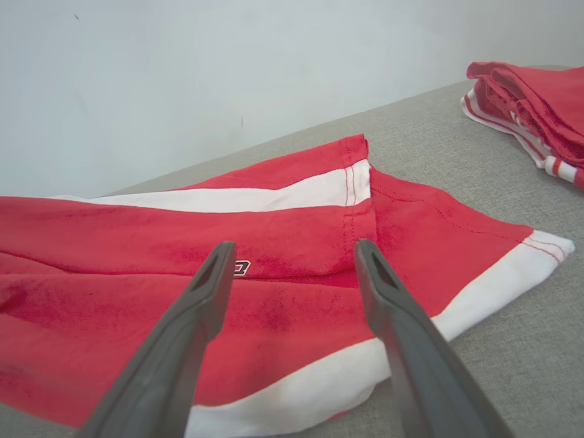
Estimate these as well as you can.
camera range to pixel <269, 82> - 562 mm.
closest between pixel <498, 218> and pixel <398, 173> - Pixel <498, 218>.
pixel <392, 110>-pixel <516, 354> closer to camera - Pixel <516, 354>.
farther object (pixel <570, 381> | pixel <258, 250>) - Pixel <258, 250>.
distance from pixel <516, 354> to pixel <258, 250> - 147 mm.
